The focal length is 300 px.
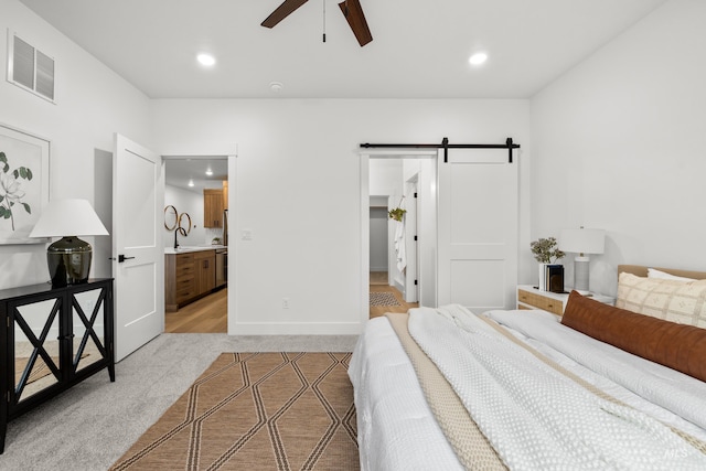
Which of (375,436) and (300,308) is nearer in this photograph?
(375,436)

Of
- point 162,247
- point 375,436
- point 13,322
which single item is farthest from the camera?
point 162,247

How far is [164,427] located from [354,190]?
2593 mm

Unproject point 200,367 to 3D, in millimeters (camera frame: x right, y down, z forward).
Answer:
(-1307, 1133, 2580)

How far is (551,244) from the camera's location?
111 inches

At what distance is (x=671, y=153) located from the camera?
2023mm

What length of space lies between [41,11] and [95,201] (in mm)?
1407

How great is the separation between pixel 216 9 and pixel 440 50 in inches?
69.1

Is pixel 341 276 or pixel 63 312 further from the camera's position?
pixel 341 276

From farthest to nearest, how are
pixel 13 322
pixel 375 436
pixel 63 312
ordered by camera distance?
pixel 63 312
pixel 13 322
pixel 375 436

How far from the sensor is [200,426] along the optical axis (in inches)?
70.3

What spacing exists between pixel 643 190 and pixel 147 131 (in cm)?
464

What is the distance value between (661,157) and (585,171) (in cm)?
63

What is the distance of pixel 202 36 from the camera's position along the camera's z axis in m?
2.39

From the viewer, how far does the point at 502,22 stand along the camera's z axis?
224 centimetres

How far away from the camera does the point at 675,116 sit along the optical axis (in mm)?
2000

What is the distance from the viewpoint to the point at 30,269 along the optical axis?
82.7 inches

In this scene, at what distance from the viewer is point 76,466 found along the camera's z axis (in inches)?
58.7

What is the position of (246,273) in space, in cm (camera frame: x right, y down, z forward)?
(-121, 43, 343)

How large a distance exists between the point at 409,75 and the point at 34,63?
9.73 feet

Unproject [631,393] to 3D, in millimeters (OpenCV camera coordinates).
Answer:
(1009, 571, 1092)

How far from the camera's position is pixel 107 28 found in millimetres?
2293
